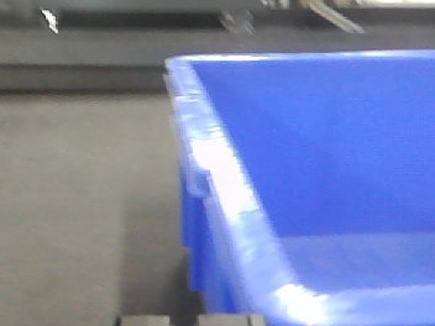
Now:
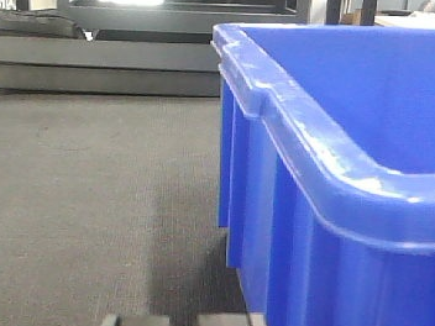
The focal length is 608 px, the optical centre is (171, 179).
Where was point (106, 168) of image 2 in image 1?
[75, 179]
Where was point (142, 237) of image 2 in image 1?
[111, 257]
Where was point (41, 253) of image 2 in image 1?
[17, 280]
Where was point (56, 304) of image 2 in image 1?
out of view
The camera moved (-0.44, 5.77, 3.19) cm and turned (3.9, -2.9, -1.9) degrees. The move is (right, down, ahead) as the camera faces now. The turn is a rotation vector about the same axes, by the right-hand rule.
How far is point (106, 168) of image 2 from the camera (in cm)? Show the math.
Match in image 1: (75, 179)
Lens distortion: small
With the camera's turn undone = (75, 179) rotated by (-3.9, 2.9, 1.9) degrees = (106, 218)
Disparity in y = 218 − 168 = 50 px
Pixels from centre = 218 − 179 = 39 px
Depth = (focal length × move down − pixels from centre × move ahead) / disparity = (608 × 5.77 − 39 × 3.19) / 50 = (3508.16 − 124.41) / 50 = 3383.75 / 50 = 67.7 cm
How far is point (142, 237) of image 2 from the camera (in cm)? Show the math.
Match in image 1: (111, 257)
Lens distortion: small
With the camera's turn undone = (111, 257) rotated by (-3.9, 2.9, 1.9) degrees = (138, 298)
Disparity in y = 298 − 237 = 61 px
Pixels from centre = 298 − 179 = 119 px
Depth = (focal length × move down − pixels from centre × move ahead) / disparity = (608 × 5.77 − 119 × 3.19) / 61 = (3508.16 − 379.61) / 61 = 3128.55 / 61 = 51.3 cm
